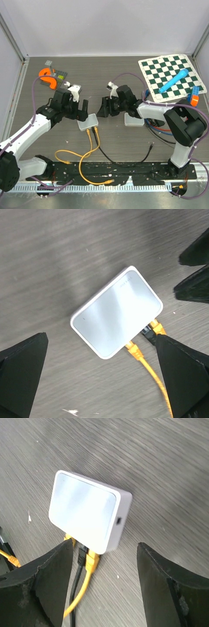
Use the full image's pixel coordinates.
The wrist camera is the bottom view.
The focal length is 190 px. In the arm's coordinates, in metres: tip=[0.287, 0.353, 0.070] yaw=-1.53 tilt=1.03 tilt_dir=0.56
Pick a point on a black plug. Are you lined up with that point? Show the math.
Black plug: at (82, 555)
Where the gripper would land, going straight down: (138, 538)
Offset right in the picture ≈ -0.070 m
Offset up in the picture ≈ -0.025 m
Picture right, in the arm's axes = (cos(yaw), sin(yaw)) = (cos(-1.53), sin(-1.53)) = (0.041, -0.999)
Picture up, in the arm's axes = (-sin(yaw), cos(yaw)) = (0.999, 0.041)
Move = offset right × picture right + offset up × picture up = -0.070 × (0.041, -0.999) + (-0.025) × (0.999, 0.041) = (-0.028, 0.069) m
New position = tip + move = (0.287, 0.353) + (-0.028, 0.069) = (0.259, 0.422) m
Distance to move = √((-0.028)² + 0.069²) = 0.074 m
Lined up (within 0.02 m)? 0.074 ≥ 0.02, so no
